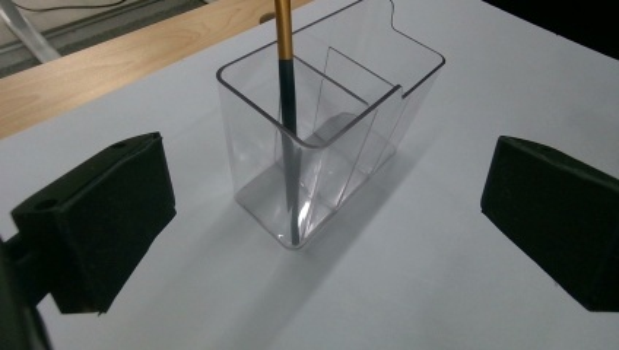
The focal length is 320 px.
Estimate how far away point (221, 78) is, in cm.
13.5
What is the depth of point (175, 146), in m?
0.24
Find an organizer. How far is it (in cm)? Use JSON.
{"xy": [317, 164], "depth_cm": 12.6}
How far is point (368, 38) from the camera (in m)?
0.21
